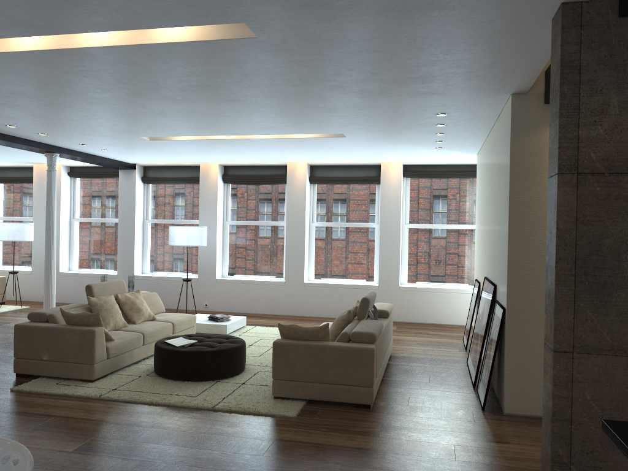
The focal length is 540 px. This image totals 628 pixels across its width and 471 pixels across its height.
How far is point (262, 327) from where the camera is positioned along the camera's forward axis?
9242 mm

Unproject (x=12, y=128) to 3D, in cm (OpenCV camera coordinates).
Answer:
(-412, -146, 744)

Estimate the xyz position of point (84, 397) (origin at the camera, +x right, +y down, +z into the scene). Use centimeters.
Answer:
(-224, 158, 532)

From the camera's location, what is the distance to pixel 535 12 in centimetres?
322

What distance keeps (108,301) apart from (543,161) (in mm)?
5287

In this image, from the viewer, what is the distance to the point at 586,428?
3048 mm

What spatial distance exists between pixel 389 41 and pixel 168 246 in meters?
8.81

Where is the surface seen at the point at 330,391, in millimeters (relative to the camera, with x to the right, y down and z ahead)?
(161, 1494, 5205)

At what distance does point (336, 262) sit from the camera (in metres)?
10.8

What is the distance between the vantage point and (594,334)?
3038 millimetres

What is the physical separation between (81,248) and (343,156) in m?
6.44

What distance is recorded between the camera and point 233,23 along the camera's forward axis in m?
3.49

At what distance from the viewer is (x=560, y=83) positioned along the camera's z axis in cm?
307

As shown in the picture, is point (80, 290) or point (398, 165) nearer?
point (398, 165)

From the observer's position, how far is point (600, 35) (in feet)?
9.93

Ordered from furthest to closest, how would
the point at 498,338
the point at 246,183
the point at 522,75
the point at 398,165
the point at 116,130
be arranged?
the point at 246,183, the point at 398,165, the point at 116,130, the point at 498,338, the point at 522,75

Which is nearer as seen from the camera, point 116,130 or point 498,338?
point 498,338

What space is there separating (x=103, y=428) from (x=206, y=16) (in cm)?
335

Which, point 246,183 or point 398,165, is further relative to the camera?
point 246,183

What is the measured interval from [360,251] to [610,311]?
25.4ft

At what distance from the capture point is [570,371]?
3.06m

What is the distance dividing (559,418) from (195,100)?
4.36 meters

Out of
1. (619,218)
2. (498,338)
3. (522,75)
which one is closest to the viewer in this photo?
(619,218)
